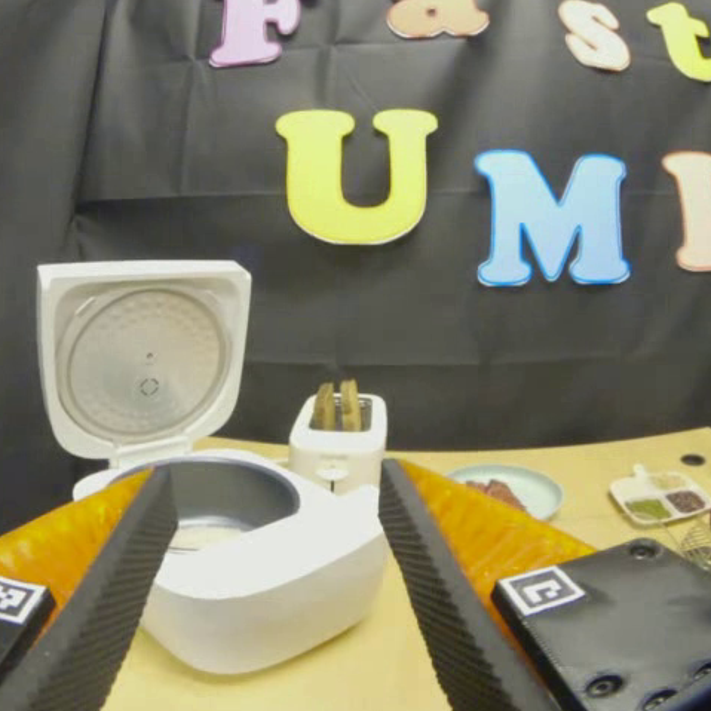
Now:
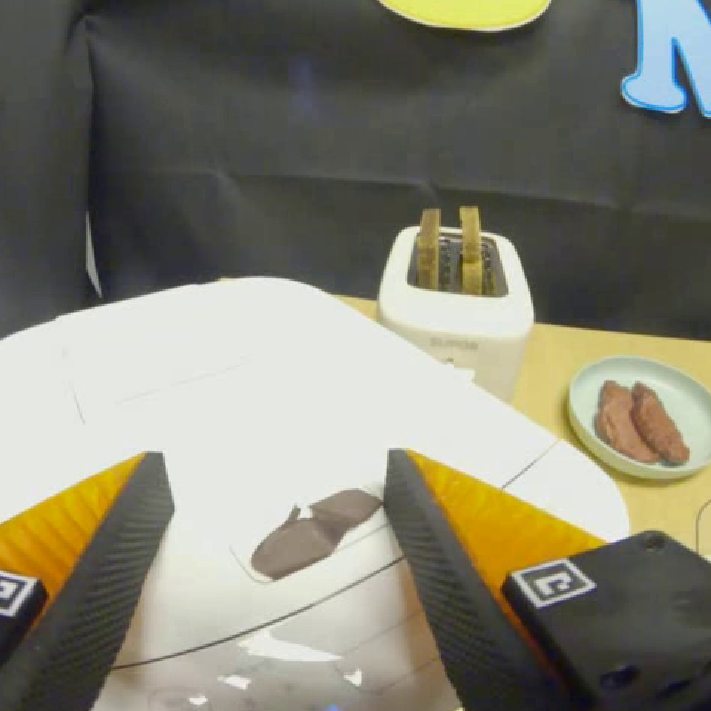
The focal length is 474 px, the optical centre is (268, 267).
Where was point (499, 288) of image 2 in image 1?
[368, 426]
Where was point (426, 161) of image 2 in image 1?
[333, 345]
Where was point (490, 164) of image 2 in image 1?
[380, 344]
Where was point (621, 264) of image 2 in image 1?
[490, 401]
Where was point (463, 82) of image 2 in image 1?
[358, 283]
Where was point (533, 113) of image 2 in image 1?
[410, 301]
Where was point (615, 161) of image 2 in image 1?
[475, 327]
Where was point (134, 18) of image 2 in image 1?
[115, 225]
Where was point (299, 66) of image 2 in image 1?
hidden
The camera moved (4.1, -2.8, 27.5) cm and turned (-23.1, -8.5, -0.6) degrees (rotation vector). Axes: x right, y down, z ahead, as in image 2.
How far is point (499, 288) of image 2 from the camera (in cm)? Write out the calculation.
Same point in image 1: (368, 426)
Lens distortion: too large to triangulate
Depth by eye ≈ 38.4 cm
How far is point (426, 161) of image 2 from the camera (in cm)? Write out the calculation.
Same point in image 1: (333, 345)
Lens distortion: too large to triangulate
Depth by eye ≈ 69.4 cm
